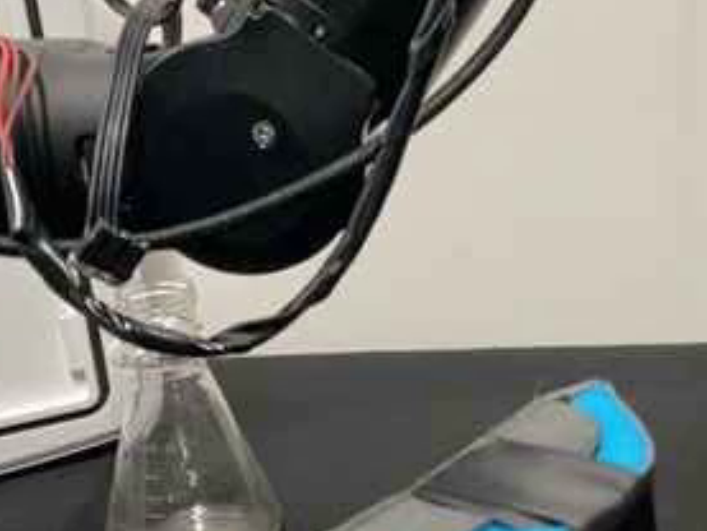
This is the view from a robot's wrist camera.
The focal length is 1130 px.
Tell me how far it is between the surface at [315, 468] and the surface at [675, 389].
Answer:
Somewhere around 22.0 cm.
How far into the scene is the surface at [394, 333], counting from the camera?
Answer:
Its depth is about 76.7 cm.
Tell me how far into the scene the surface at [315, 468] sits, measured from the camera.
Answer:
61.9 cm from the camera.
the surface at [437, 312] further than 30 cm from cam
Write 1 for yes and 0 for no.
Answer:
1
